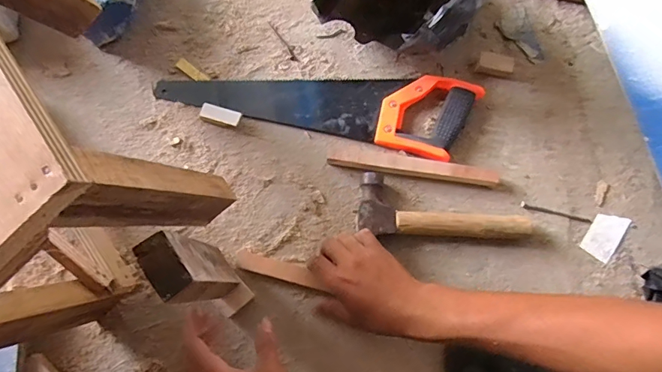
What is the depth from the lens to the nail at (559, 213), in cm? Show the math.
Opposite edges: (519, 204), (591, 222)
True size across the line of sight ≈ 9.7 cm
Size in the image = √((591 - 519)² + (222 - 204)²) = 74 px
Focal length ≈ 430 px
Depth = focal length · true size / size in the image = 430 · 9.7 / 74 = 56.4 cm
